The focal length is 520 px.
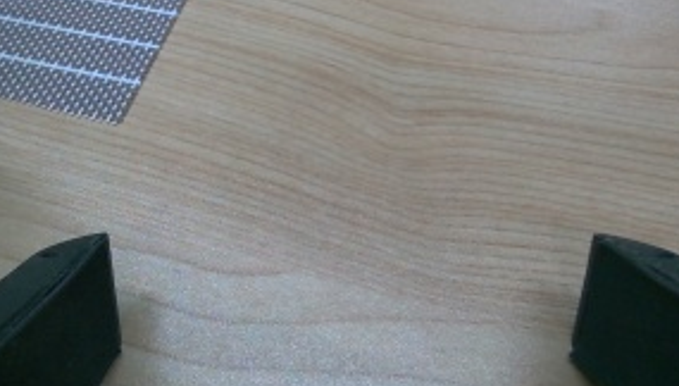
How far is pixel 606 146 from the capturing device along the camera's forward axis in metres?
0.127

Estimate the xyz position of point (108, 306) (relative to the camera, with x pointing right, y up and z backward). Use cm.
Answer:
(-3.7, -1.8, -7.9)

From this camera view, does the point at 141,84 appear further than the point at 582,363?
Yes

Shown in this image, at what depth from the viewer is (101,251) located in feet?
0.255

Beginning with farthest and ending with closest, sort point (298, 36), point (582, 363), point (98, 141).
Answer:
point (298, 36), point (98, 141), point (582, 363)

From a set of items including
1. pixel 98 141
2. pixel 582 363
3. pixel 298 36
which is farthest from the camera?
pixel 298 36

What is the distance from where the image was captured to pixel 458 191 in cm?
11.8

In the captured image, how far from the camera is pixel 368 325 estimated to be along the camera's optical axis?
10.1cm

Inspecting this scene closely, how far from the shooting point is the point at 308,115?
12.6 cm

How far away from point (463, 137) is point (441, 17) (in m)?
0.040

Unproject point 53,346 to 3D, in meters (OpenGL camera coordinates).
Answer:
(-0.037, -0.020, -0.063)

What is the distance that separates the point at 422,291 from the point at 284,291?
0.028 m

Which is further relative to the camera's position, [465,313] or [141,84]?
[141,84]

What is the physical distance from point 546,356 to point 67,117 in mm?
118

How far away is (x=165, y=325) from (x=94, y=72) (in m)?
0.070

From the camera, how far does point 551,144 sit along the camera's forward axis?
4.97 inches

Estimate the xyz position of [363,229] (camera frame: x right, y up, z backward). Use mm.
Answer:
(5, -8, -111)

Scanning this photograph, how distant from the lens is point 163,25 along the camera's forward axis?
0.138m

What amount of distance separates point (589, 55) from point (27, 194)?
14.2 centimetres

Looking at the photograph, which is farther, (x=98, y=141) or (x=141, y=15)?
(x=141, y=15)

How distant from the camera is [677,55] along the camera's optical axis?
0.143 metres

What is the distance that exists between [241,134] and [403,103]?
0.132ft

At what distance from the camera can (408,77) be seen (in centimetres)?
13.4
